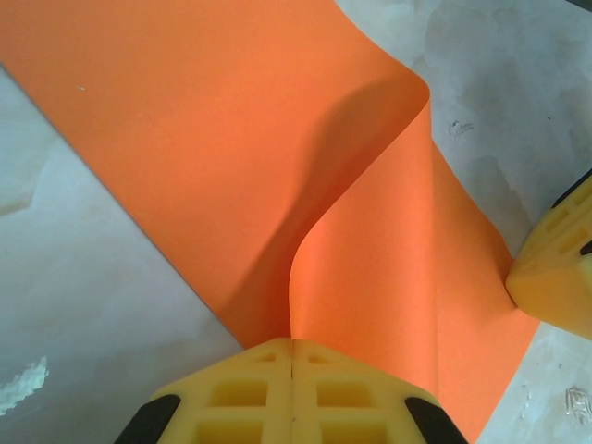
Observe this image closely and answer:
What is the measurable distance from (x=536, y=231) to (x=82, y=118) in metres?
0.16

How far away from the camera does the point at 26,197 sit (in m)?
0.08

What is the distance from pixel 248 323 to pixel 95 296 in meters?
0.04

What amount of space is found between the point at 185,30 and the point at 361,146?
6.1 cm

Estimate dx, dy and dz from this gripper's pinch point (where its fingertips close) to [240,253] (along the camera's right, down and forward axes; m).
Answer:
(-0.014, -0.027, 0.002)

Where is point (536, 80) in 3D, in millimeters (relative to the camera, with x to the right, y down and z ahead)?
(111, -65, 162)

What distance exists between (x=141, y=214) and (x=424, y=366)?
9.1 centimetres

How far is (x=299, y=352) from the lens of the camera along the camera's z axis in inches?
3.21

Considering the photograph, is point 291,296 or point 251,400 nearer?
point 251,400

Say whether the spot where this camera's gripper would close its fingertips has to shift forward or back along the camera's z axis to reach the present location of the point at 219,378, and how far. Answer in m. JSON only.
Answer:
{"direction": "back", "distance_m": 0.023}

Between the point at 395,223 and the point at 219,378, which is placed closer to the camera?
the point at 219,378

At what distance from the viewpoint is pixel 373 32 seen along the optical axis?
12.7 cm

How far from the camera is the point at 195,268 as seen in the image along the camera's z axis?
0.09 m

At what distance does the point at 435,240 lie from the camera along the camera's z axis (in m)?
0.12

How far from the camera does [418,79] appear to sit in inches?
5.16

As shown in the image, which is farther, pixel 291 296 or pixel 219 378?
pixel 291 296

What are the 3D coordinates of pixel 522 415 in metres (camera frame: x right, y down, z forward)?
(0.082, 0.067, 0.126)

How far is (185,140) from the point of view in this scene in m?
0.09

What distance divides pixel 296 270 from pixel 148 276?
0.04 meters

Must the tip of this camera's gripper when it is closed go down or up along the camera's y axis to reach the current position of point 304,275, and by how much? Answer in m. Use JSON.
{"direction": "up", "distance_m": 0.020}

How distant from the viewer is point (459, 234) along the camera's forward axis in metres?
0.13

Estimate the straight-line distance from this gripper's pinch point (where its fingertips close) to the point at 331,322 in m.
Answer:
0.01

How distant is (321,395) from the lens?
0.07 m

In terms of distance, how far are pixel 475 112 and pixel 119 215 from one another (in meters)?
0.13

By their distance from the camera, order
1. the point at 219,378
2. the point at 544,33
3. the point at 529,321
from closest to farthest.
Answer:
1. the point at 219,378
2. the point at 529,321
3. the point at 544,33

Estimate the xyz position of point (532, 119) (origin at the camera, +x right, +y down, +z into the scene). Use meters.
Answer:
(0.105, -0.046, 0.156)

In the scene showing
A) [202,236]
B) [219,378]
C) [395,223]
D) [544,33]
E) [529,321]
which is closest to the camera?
[219,378]
